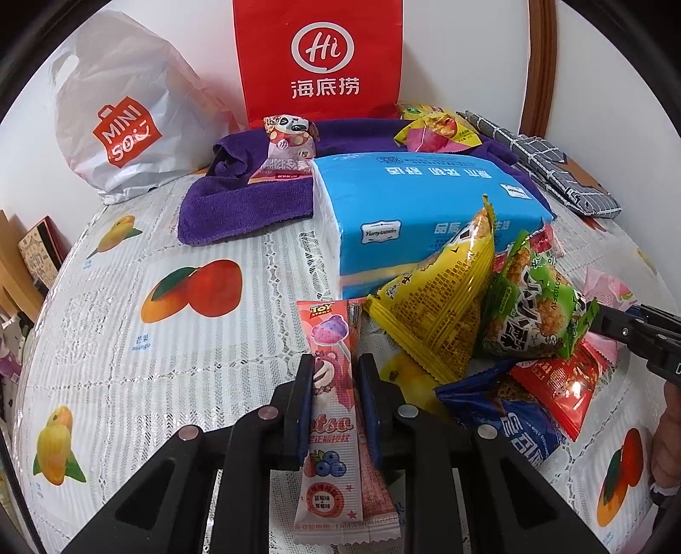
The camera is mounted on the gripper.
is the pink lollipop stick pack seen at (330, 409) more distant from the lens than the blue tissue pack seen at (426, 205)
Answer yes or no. no
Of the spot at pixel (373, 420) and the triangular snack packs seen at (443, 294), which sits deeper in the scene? That's the triangular snack packs seen at (443, 294).
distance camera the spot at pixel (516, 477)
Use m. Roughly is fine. Maybe 0.05 metres.
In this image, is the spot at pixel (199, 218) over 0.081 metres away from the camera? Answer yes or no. yes
